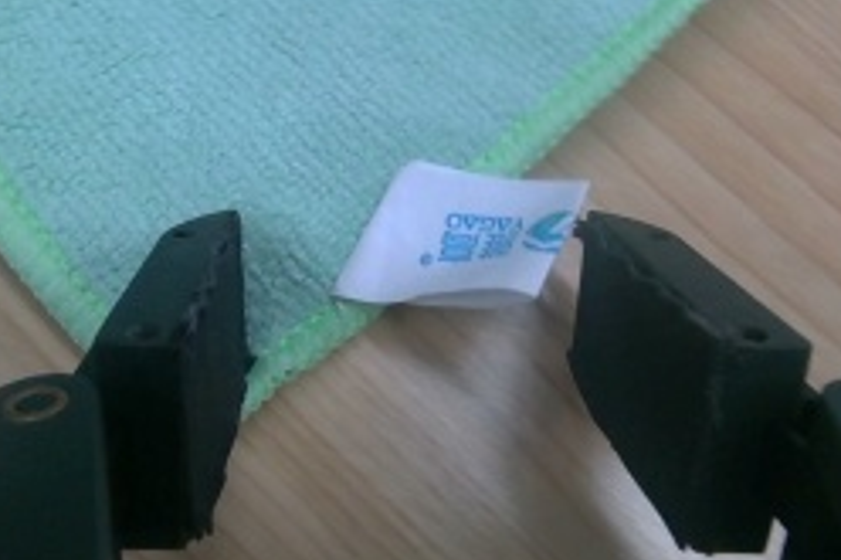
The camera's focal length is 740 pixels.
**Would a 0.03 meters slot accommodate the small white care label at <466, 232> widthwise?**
Yes

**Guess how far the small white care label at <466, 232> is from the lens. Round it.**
About 9 centimeters from the camera.

